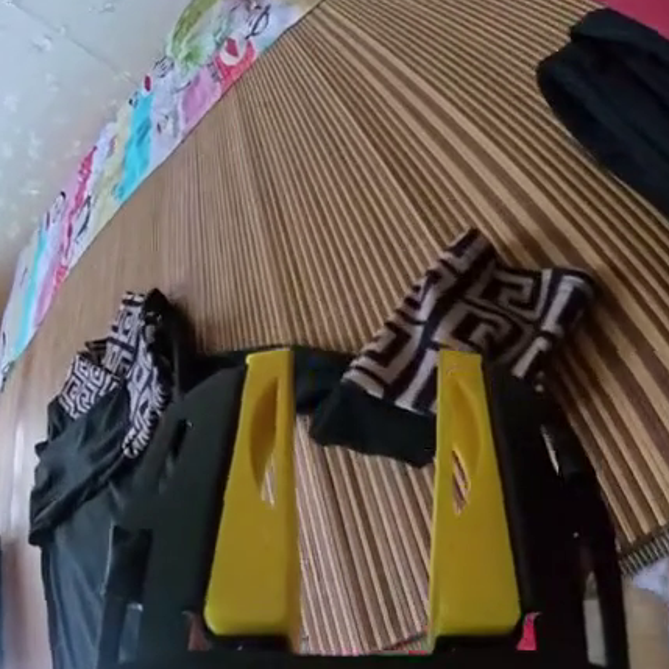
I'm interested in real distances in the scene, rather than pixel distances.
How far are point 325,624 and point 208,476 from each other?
208 mm

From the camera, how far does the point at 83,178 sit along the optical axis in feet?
4.103

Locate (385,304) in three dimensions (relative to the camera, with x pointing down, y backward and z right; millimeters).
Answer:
(-21, -301, 36)

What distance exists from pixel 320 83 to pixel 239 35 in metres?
0.507

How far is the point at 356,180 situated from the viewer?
1.239 feet

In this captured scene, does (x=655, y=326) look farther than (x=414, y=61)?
No

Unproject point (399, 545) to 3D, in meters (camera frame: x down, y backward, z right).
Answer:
(0.116, -0.222, 0.036)

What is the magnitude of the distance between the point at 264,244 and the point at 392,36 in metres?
0.287

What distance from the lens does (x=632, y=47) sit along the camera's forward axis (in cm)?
14.0

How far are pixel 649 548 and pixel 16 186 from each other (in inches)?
78.05

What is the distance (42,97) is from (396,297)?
62.93 inches

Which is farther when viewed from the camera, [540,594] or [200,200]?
[200,200]

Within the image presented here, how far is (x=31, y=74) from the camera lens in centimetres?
112.8

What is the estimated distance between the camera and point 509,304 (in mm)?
220

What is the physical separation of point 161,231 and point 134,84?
3.324 ft

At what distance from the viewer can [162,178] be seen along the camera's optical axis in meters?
0.733

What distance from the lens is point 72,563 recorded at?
1.479 feet

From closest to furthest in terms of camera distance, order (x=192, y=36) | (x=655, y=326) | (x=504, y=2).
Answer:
(x=655, y=326), (x=504, y=2), (x=192, y=36)

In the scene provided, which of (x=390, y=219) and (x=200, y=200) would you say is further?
(x=200, y=200)

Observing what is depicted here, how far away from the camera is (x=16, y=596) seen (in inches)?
24.08

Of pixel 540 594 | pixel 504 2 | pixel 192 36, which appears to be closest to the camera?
pixel 540 594

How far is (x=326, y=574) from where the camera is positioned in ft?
0.789

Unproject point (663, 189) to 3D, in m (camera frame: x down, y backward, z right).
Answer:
(-0.080, -0.184, 0.172)
